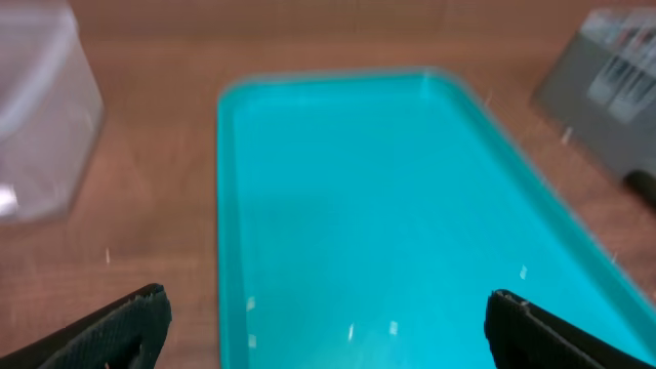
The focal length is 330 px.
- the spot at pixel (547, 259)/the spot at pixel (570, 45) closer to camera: the spot at pixel (547, 259)
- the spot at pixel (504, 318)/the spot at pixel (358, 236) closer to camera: the spot at pixel (504, 318)
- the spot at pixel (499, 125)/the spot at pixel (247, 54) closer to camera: the spot at pixel (499, 125)
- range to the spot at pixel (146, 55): 452 millimeters
